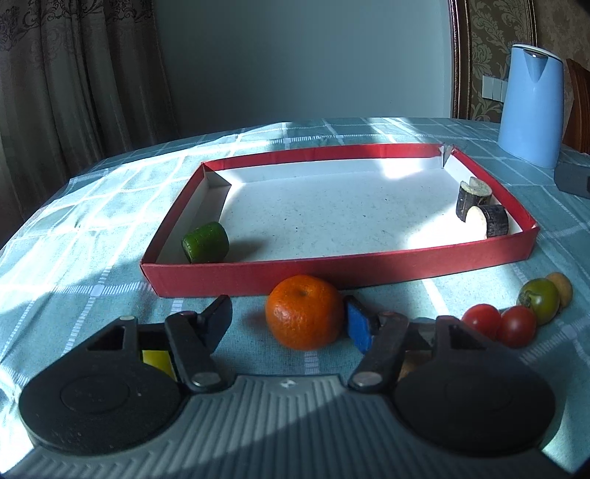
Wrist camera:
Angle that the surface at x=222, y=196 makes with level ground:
0°
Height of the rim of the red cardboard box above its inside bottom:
3 centimeters
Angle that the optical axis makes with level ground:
38°
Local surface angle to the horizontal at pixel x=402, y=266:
81°
